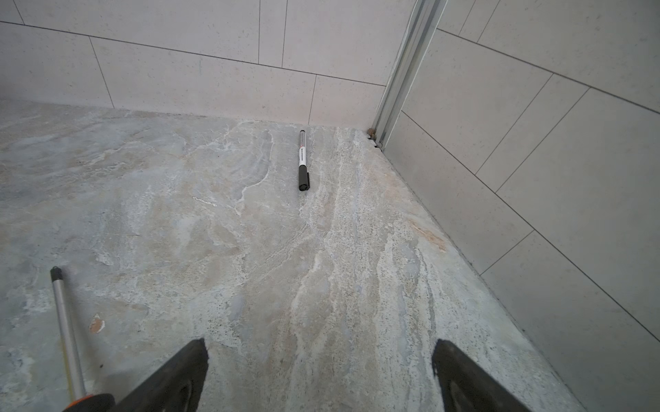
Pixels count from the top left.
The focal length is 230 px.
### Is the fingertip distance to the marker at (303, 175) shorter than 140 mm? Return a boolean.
False

